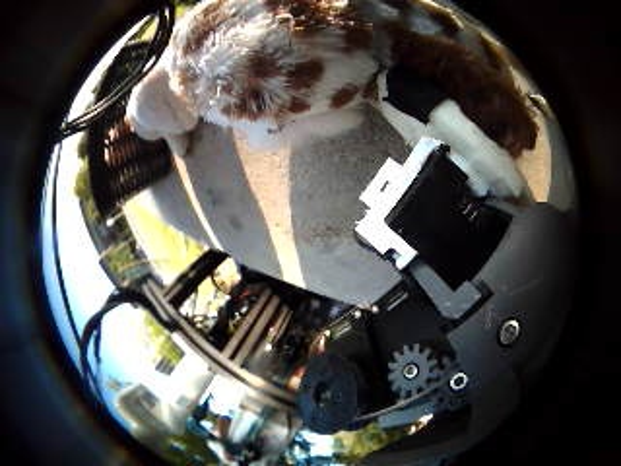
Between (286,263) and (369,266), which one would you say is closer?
(369,266)

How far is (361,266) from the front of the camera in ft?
0.496

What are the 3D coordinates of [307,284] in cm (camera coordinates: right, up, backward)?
(-0.2, -8.2, -21.2)

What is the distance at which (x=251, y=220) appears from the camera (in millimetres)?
176

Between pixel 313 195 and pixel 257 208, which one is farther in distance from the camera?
pixel 257 208

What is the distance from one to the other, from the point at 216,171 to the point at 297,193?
4.32 inches

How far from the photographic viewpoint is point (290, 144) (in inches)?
4.21

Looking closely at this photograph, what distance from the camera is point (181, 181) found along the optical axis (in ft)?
0.631

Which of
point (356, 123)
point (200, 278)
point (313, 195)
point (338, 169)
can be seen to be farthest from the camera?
point (200, 278)

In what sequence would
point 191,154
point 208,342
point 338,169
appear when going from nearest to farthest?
1. point 338,169
2. point 191,154
3. point 208,342

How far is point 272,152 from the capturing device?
116 millimetres

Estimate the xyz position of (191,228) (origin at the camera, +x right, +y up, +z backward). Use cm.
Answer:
(-26.0, 0.3, -27.1)

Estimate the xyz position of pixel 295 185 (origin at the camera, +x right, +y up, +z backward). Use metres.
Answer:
(-0.011, 0.039, -0.127)

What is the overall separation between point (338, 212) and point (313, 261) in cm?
7.5

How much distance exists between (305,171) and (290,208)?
4.2cm

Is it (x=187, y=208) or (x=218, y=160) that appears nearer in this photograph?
(x=218, y=160)

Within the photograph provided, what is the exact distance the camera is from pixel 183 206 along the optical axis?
0.234 m

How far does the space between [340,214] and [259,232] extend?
0.108 metres

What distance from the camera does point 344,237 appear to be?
0.455 ft

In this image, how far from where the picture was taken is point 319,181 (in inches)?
4.59

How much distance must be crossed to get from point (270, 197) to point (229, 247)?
0.503ft

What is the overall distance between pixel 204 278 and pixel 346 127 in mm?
466

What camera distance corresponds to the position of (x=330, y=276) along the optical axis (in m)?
0.180
